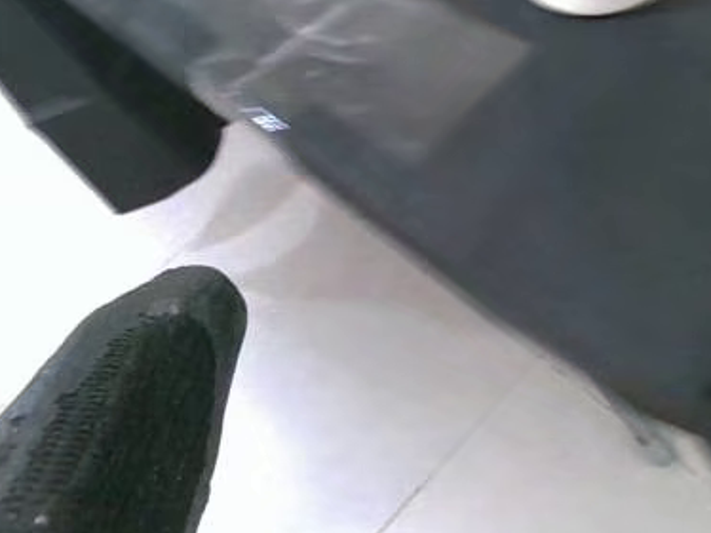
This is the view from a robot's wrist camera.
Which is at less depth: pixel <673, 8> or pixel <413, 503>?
pixel <673, 8>

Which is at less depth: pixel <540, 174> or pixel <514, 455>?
pixel <540, 174>

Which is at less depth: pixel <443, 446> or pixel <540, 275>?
pixel <540, 275>

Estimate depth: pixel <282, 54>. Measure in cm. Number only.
27.4

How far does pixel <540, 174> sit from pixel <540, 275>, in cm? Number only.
2.9

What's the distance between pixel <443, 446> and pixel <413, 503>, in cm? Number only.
7.1

